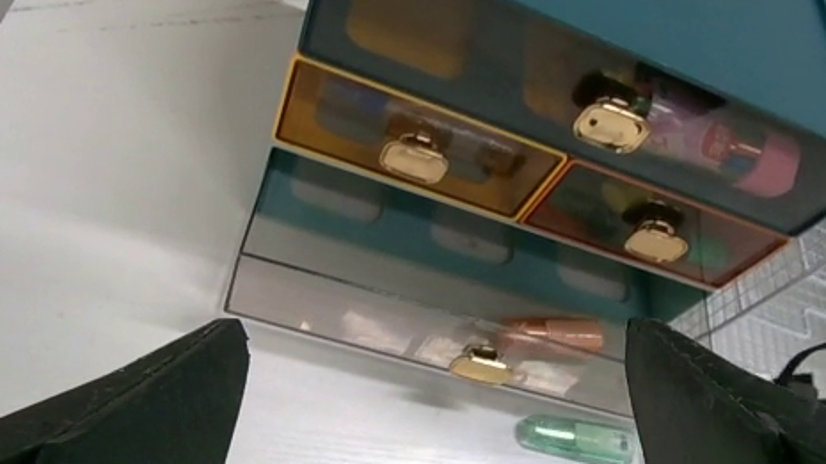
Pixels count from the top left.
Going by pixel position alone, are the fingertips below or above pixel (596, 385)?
The fingertips appear above pixel (596, 385) in the shot.
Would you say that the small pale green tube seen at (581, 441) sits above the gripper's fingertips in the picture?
No.
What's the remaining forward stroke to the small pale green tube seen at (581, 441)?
12.0 cm more.
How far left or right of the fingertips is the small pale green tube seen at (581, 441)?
Approximately 9.1 cm right.
